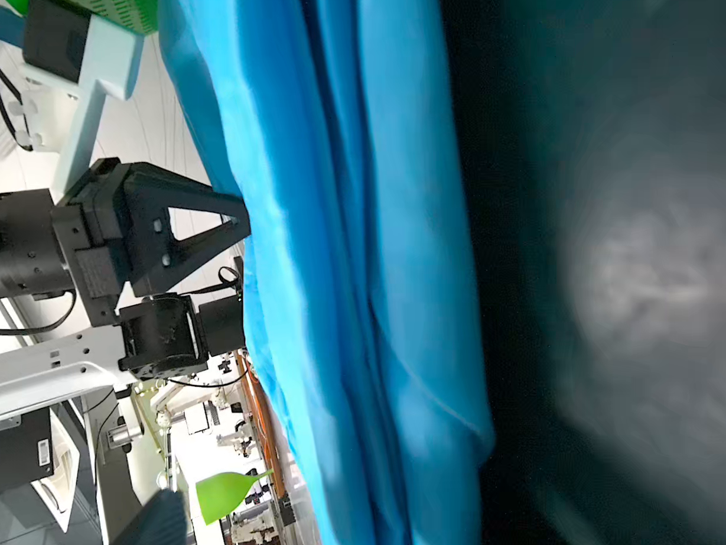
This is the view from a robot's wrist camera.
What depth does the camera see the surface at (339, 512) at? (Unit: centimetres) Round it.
Around 7 centimetres
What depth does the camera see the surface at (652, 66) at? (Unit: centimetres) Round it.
Around 4 centimetres
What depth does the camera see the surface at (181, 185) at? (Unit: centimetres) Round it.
Around 22 centimetres
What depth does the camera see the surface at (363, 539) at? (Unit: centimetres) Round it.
Around 7 centimetres
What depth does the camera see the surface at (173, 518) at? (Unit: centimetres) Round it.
Around 8 centimetres
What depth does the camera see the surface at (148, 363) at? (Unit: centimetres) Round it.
Around 38 centimetres
